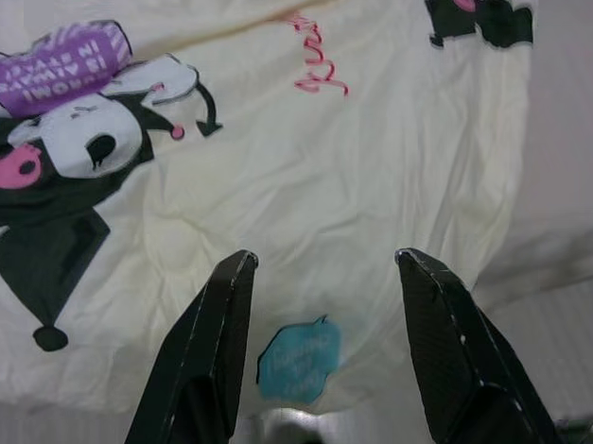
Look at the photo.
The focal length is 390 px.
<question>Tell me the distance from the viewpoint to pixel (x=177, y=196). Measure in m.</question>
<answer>0.272 meters.</answer>
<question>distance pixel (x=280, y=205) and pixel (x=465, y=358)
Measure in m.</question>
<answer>0.213 meters.</answer>
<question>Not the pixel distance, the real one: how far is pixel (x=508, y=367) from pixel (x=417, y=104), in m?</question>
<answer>0.295 meters.</answer>
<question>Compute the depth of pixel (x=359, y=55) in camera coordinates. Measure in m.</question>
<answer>0.349 meters.</answer>
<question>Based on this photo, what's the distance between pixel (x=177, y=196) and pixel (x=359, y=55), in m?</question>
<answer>0.210 meters.</answer>
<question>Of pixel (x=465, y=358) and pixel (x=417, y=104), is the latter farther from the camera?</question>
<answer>Yes.</answer>
